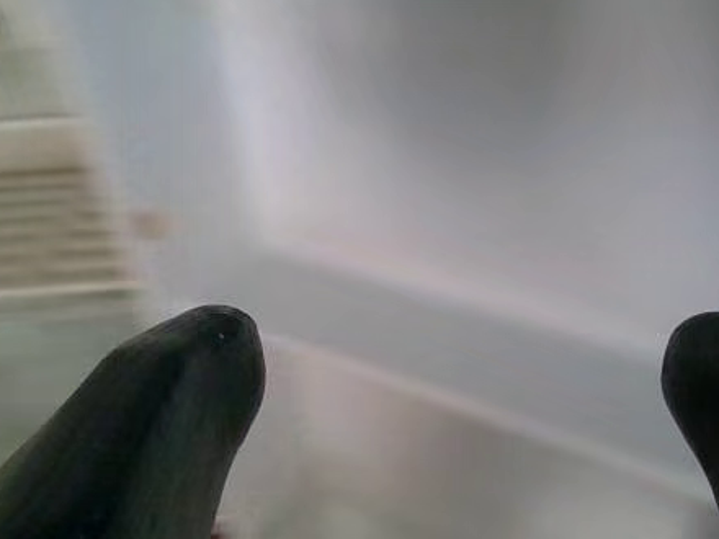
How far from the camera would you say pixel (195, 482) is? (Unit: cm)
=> Maybe 7.7cm.
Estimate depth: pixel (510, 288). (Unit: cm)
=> 28.4cm, roughly.
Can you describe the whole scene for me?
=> The view is very blurry, with large pale grey and white surfaces that look like a panel or frame. A beige area with horizontal slats shows at the left. Two dark, rounded gripper tips reach in from the lower left and the right edge.
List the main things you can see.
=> Two dark gripper fingertips, a blurry pale panel or frame, and a slatted beige area
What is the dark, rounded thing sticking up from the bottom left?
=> It looks like one of the gripper's fingers.
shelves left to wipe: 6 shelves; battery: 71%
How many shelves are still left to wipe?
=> 6 shelves
